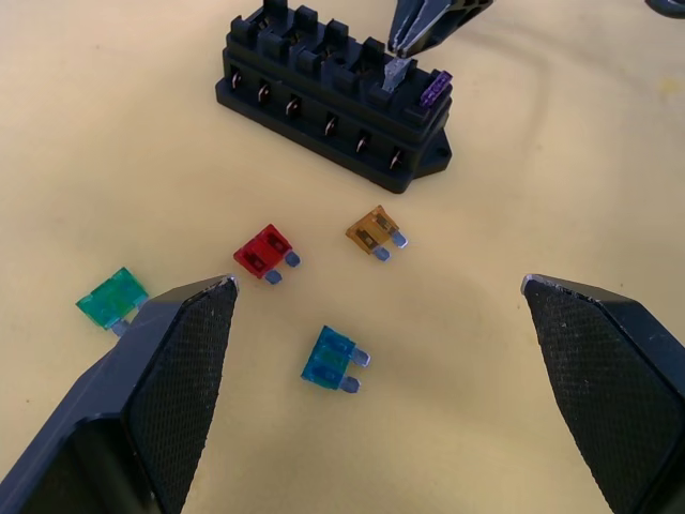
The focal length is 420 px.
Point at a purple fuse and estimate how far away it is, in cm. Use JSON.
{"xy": [434, 88], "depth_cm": 15.9}
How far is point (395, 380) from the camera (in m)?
0.14
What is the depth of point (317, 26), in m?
0.18
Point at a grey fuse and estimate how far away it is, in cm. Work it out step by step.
Location: (395, 75)
Edges: (385, 90), (401, 58)
Apparent size = sqrt((401 - 385)^2 + (90 - 58)^2) = 36 px
Real size: about 1.4 cm
Depth = focal length * real size / apparent size = 420 * 1.4 / 36 = 16.3 cm
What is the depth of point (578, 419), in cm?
8.0
